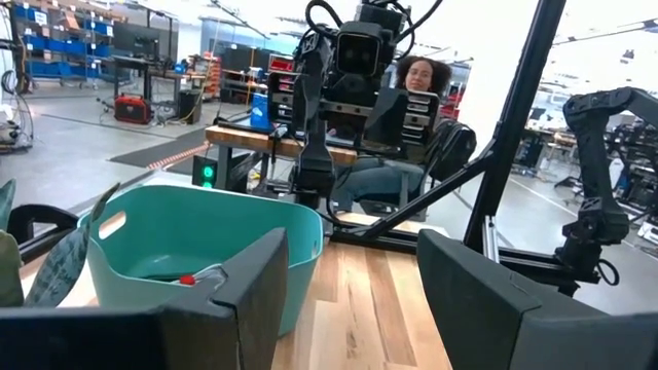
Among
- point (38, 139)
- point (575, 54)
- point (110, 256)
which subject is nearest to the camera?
point (110, 256)

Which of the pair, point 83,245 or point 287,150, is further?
point 287,150

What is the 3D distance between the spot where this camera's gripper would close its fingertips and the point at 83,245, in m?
0.19

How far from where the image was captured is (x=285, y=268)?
100 mm

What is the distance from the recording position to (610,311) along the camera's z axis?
2.29 meters

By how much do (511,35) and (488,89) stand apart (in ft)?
2.20

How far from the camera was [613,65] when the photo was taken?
166.15 inches

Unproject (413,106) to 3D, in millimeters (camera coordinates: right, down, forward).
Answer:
(93, -92, 376)

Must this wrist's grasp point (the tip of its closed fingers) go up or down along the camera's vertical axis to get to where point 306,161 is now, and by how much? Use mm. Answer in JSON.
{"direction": "up", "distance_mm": 69}

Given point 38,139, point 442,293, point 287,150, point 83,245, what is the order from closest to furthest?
point 442,293
point 83,245
point 287,150
point 38,139

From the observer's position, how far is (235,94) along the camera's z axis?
16.857 ft

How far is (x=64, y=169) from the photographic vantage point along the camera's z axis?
113.52 inches

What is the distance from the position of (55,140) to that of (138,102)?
1351mm

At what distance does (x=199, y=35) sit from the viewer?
480.1 cm

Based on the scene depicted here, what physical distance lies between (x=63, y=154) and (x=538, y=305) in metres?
4.11

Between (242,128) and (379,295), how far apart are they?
4.646 ft

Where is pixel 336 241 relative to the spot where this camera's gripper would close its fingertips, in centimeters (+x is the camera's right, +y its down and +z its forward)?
(0.1, 9.3, 59.1)

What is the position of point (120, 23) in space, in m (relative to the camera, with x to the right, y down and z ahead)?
(-2.966, -2.318, 4.642)

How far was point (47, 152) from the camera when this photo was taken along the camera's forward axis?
125.18 inches

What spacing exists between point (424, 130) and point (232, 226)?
13.10 inches

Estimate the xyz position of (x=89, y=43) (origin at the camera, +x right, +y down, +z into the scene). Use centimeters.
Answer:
(-352.0, -209.9, 480.4)

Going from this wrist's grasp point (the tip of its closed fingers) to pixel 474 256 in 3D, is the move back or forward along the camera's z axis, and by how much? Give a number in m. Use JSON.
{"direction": "back", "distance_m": 0.026}

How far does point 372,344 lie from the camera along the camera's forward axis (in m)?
0.43

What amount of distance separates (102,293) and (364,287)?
36.7 centimetres

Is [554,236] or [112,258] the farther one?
[554,236]

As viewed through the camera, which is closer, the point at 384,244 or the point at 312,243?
the point at 312,243

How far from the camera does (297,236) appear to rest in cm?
53.8
